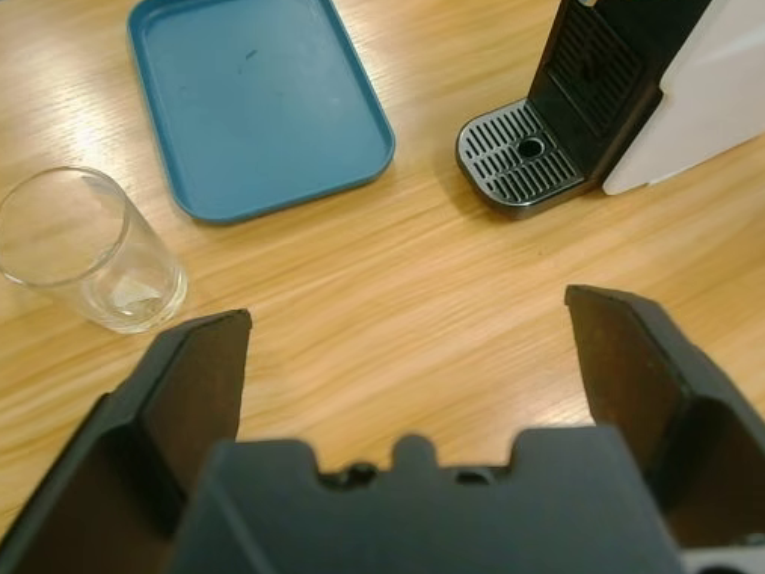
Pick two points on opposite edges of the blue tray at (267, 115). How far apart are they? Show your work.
Actual span: about 17.1 cm
Opposite edges: (153, 119), (357, 61)
Span in the image = sqrt((357 - 153)^2 + (119 - 61)^2) = 212 px
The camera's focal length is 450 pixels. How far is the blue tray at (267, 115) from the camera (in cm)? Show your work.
Distance from the camera = focal length * actual span / span in the image = 450 * 17.1 / 212 = 36.3 cm
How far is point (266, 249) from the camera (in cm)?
32.4
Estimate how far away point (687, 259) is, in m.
0.34
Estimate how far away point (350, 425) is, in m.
0.29
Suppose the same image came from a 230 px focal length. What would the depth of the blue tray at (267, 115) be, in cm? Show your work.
Distance from the camera = focal length * actual span / span in the image = 230 * 17.1 / 212 = 18.6 cm
